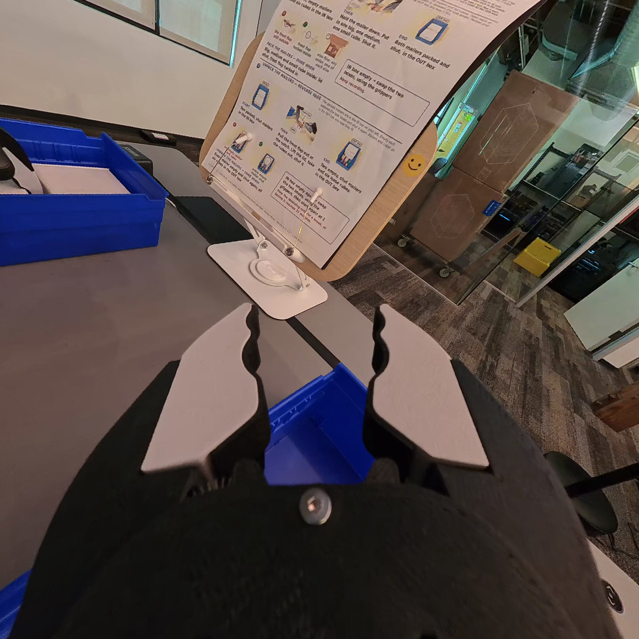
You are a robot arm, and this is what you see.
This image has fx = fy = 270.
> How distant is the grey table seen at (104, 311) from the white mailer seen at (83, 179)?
approximately 10.0 inches
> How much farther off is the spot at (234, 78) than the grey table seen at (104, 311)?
approximately 2.3 inches
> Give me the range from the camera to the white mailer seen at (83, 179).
approximately 17.3 inches
